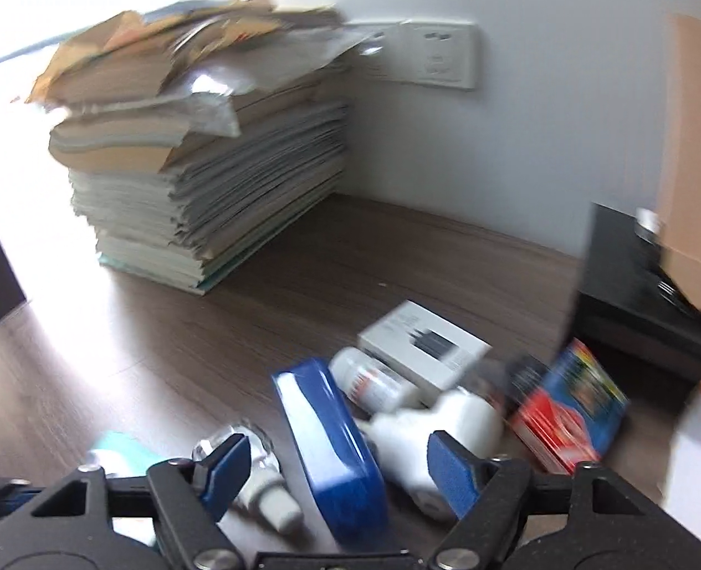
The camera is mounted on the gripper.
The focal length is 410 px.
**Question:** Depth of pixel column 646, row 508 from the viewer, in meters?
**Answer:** 0.06

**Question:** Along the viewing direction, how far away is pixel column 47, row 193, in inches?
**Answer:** 20

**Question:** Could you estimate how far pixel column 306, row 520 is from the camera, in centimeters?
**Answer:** 20

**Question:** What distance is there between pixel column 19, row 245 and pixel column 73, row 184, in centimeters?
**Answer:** 24

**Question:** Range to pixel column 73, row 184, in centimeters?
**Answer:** 39

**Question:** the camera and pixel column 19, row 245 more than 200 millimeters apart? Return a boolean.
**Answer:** true

